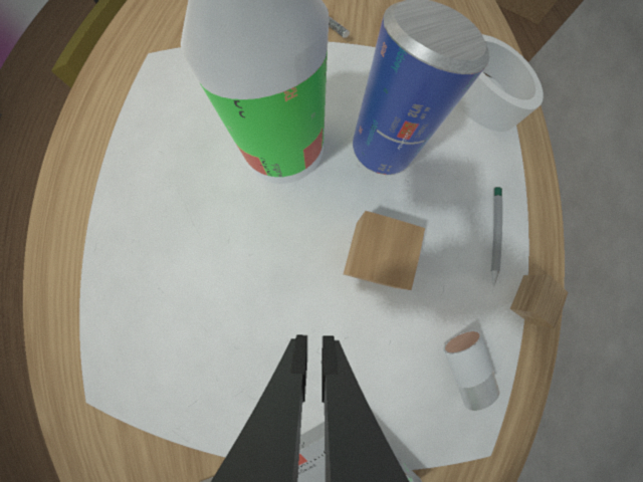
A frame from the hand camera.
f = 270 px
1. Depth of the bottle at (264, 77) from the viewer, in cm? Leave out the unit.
9.1
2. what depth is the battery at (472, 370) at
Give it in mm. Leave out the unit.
166
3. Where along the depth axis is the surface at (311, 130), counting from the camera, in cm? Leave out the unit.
15.2
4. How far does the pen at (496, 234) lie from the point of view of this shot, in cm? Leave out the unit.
20.4
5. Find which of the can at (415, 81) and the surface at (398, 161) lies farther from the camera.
surface at (398, 161)
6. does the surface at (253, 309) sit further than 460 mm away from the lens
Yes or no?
no
